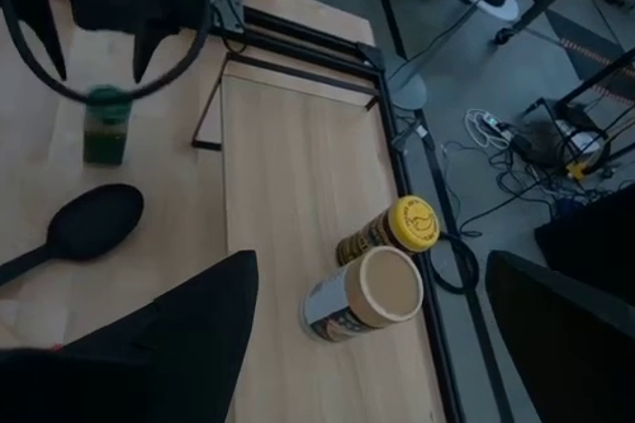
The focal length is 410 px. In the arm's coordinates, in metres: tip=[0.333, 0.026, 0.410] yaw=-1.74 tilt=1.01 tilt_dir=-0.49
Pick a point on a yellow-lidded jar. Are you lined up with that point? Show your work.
Yellow-lidded jar: pixel (403, 228)
Where the gripper would land, going straight down: (157, 411)
Gap right in the image ~ 0.139 m
Gap up in the image ~ 0.126 m
Image right, in the arm's axes = (cos(yaw), sin(yaw)) = (cos(-1.74), sin(-1.74)) = (-0.168, -0.986)
Image up, in the arm's axes = (-sin(yaw), cos(yaw)) = (0.986, -0.168)
Move = gap right * image right + gap up * image up = 0.139 * (-0.168, -0.986) + 0.126 * (0.986, -0.168) = (0.101, -0.158) m
Goal = tip + move = (0.333, 0.026) + (0.101, -0.158) = (0.434, -0.132) m
Distance to move = sqrt(0.101**2 + (-0.158)**2) = 0.188 m
Lined up (within 0.02 m)? 0.188 >= 0.02, so no
